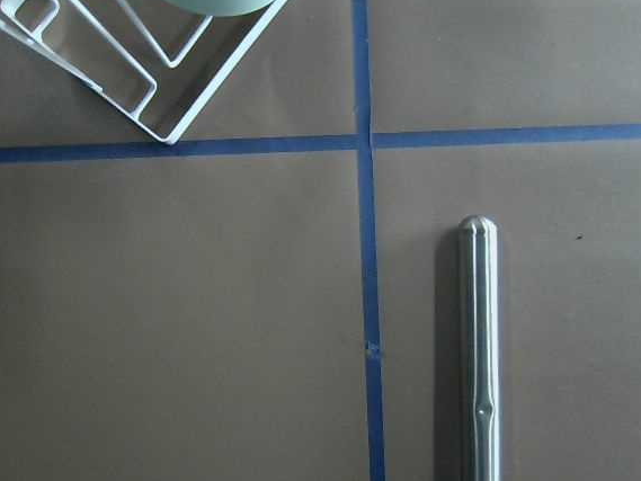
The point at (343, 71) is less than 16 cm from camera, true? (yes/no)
no

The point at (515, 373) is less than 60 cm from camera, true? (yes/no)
yes

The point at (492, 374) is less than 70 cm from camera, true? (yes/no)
yes

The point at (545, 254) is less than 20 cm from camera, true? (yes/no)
no

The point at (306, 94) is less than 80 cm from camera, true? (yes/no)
yes

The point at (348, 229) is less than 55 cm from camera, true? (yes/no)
yes

